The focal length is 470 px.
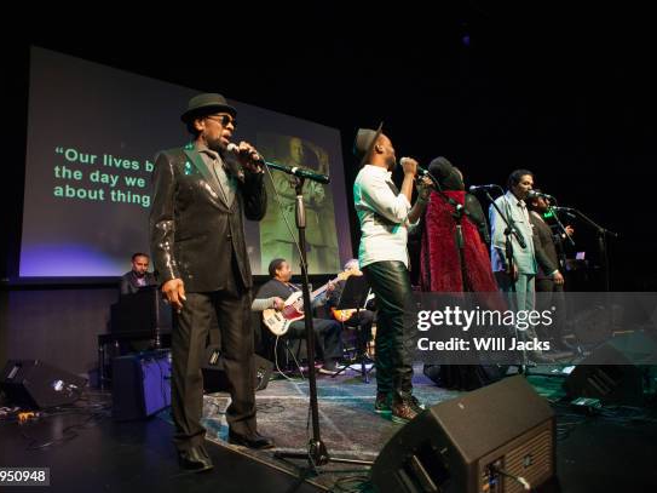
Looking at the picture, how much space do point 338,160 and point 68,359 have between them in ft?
17.7

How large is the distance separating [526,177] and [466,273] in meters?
2.05

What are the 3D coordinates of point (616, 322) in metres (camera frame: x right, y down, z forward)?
(4.37, 1.16, 6.98)

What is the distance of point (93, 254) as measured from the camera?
589cm

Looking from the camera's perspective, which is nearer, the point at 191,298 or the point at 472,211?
the point at 191,298

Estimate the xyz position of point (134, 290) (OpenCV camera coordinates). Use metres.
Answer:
(-2.45, 0.55, 5.93)

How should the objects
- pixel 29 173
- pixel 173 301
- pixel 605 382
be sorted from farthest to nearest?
pixel 29 173
pixel 605 382
pixel 173 301

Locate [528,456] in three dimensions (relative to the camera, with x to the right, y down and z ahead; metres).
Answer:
(0.74, 0.77, 1.71)

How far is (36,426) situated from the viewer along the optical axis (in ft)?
11.7

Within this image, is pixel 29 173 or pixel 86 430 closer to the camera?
pixel 86 430

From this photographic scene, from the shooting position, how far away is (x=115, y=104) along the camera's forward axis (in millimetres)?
6193

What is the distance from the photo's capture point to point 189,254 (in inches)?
94.9

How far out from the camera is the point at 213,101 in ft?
8.28

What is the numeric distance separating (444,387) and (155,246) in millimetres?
2818

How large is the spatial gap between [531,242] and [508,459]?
3993 mm

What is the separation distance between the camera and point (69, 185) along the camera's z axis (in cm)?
570

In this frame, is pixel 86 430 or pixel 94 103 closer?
pixel 86 430

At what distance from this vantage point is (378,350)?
10.1 ft

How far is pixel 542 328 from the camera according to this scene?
227 inches

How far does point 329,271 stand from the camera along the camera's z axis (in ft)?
26.6

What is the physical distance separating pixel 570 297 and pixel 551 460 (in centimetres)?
657

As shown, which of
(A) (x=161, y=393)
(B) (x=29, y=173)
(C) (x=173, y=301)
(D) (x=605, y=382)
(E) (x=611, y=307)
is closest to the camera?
(C) (x=173, y=301)

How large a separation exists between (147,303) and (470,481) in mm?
4798
